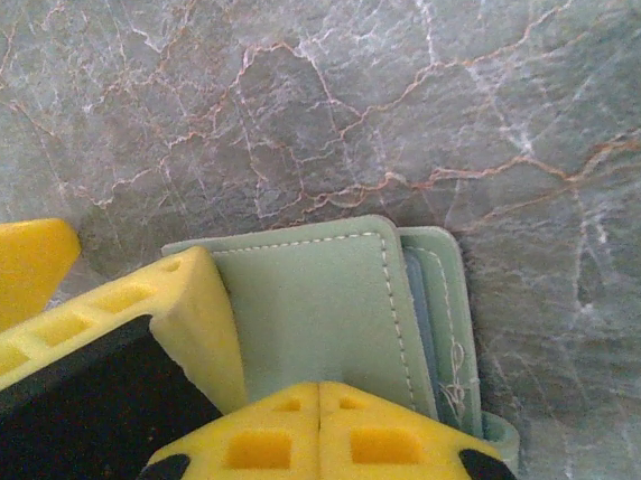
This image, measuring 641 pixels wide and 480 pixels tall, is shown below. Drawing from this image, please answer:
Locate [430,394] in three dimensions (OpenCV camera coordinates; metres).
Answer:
(0.022, 0.031, 0.087)

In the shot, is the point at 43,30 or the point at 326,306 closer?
the point at 326,306

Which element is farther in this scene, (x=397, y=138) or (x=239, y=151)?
(x=239, y=151)

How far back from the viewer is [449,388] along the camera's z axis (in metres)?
0.090

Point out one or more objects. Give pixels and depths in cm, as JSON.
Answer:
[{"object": "card holder", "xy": [315, 309], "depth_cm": 9.6}]

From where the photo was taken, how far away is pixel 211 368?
0.273ft

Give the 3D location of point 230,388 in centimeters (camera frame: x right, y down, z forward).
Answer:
(-1.8, 3.0, 8.8)

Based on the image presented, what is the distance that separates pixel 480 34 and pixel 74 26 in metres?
0.122

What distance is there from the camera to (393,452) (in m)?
0.072

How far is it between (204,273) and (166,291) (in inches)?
0.62

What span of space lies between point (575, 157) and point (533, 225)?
13 mm

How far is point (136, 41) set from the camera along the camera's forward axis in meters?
0.120

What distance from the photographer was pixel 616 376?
77 mm

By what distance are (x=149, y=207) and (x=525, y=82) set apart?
0.362 feet

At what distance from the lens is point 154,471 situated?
6.0cm

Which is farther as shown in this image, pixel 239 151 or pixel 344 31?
pixel 239 151

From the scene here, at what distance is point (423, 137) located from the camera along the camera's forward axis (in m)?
0.084

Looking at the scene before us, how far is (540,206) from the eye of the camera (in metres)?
0.076
